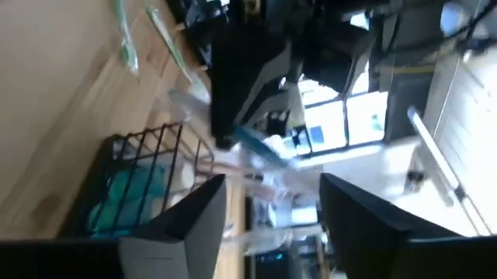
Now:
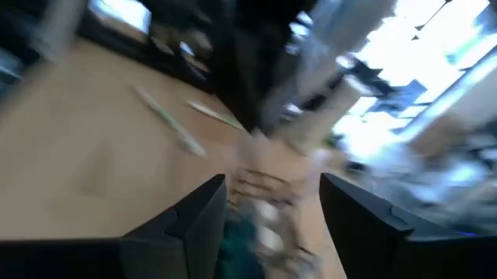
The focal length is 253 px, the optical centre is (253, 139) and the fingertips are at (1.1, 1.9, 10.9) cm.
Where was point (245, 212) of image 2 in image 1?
[163, 162]
